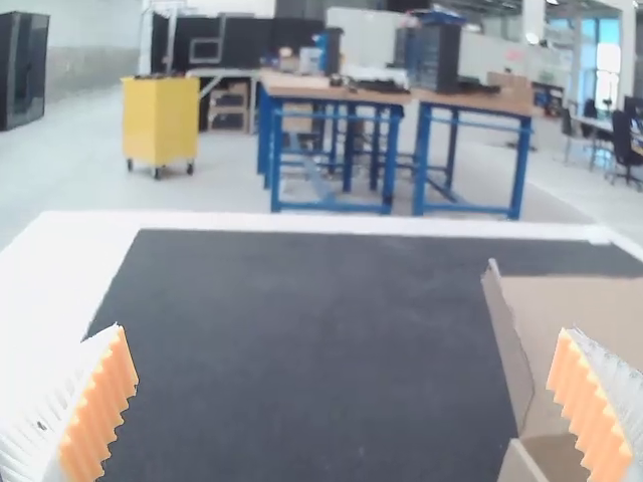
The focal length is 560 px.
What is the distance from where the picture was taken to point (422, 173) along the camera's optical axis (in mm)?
3483

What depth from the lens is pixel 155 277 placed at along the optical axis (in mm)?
754

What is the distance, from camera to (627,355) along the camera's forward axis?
388mm

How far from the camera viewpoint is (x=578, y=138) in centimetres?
767.9

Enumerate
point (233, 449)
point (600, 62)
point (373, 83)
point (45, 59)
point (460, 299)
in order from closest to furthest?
point (233, 449) < point (460, 299) < point (373, 83) < point (45, 59) < point (600, 62)

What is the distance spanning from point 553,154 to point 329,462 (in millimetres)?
8259

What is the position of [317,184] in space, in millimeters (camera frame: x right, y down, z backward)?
(-214, -502, -4162)

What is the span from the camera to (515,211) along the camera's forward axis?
12.211 ft

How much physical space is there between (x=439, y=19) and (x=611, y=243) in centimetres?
212.3

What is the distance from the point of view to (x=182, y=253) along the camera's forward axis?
2.813 feet

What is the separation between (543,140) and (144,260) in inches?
319.48

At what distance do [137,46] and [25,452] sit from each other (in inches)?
379.09

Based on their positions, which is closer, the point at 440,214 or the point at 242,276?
the point at 242,276

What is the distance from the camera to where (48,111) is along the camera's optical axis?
22.559 ft

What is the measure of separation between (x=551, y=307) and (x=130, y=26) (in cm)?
931.1

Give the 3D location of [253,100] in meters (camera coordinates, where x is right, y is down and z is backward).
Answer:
(-1.265, -2.048, -7.253)

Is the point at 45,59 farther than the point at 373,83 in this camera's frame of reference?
Yes

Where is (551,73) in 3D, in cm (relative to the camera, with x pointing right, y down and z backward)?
(330.3, -286.2, -798.6)

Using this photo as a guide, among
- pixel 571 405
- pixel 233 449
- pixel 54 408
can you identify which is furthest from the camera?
pixel 233 449

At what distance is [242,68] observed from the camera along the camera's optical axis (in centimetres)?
733.1

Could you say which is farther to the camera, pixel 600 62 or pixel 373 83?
pixel 600 62

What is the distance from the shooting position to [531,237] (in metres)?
1.12

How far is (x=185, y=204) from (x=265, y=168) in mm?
1080
